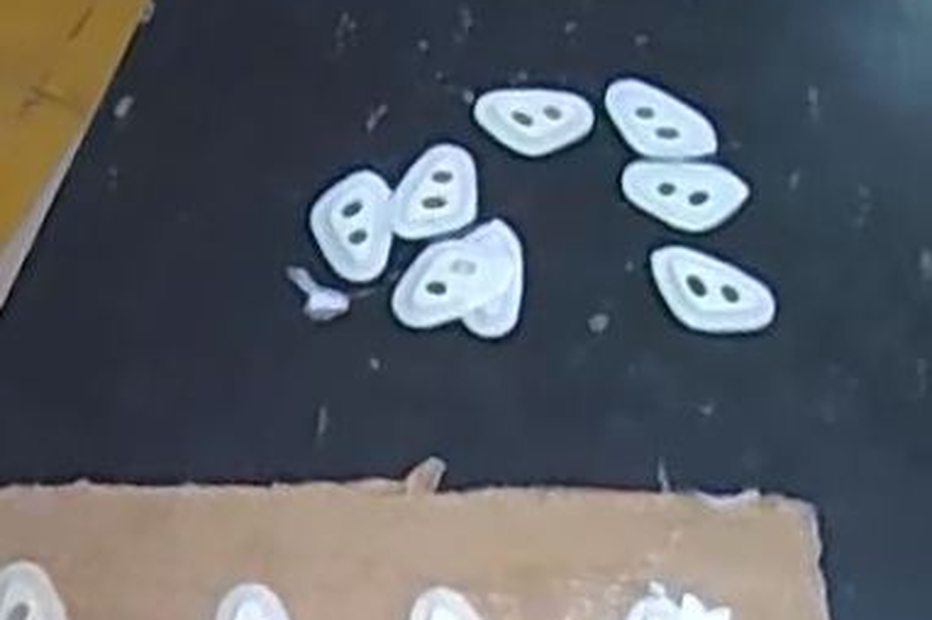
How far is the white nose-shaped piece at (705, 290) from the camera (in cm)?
33.5
